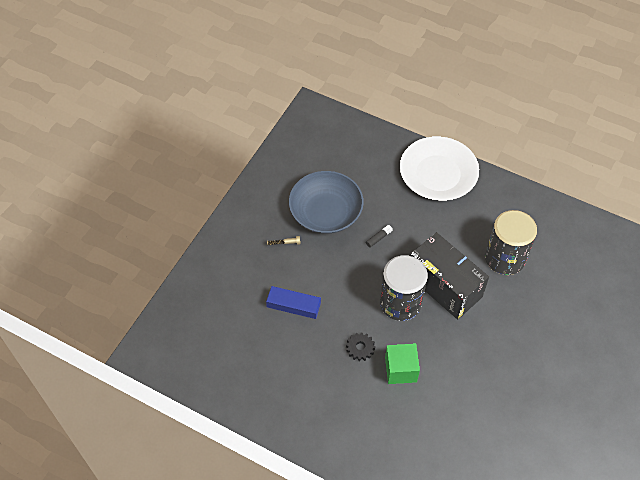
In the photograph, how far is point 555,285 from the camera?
5.372 feet

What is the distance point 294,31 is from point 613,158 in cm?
117.9

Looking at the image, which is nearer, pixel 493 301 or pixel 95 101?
pixel 493 301

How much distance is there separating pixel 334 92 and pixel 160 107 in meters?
0.586

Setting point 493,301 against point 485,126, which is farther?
point 485,126

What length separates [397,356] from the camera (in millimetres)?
1509

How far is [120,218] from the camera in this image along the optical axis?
2.795 meters

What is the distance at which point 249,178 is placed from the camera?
1760 millimetres

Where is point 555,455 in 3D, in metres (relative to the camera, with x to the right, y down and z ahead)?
(0.383, 0.350, 1.471)

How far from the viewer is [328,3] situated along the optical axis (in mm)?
3288

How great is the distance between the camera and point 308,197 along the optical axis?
5.673ft

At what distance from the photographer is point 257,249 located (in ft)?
5.497

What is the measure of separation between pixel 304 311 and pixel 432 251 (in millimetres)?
247

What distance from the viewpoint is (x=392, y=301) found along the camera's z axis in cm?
154.5

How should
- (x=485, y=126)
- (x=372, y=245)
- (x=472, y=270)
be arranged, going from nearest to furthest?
(x=472, y=270), (x=372, y=245), (x=485, y=126)

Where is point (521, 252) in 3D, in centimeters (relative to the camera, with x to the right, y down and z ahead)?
(35.1, 2.2, 157.8)

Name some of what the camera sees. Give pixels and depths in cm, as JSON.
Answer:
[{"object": "bowl", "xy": [326, 202], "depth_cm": 172.6}, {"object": "gear", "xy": [358, 352], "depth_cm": 155.6}]

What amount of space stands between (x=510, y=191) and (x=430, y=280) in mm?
288
